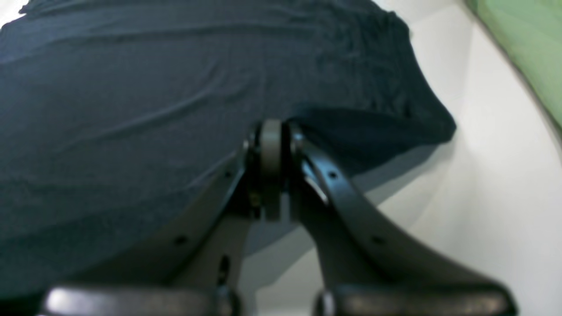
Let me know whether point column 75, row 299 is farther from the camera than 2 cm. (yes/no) Yes.
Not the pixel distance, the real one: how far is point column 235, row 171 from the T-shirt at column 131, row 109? 25.6 cm.
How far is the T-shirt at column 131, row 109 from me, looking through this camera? 27.8 cm.
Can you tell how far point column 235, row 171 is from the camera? 8.5 cm.
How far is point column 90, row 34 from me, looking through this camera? 35.8 cm.
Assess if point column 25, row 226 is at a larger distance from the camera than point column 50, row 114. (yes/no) No.
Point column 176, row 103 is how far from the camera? 27.7 cm.
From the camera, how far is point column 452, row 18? 31.1 cm.
